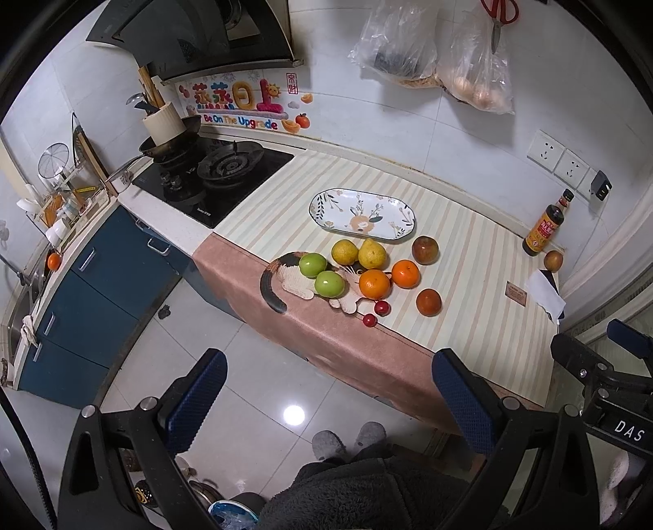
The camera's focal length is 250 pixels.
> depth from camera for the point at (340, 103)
62.4 centimeters
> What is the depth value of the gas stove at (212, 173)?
74.8 centimeters
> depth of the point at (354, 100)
59.3 centimeters
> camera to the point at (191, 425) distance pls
7.3 centimeters
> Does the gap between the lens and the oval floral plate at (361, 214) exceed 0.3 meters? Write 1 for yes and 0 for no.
1
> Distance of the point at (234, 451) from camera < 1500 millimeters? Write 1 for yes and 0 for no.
1
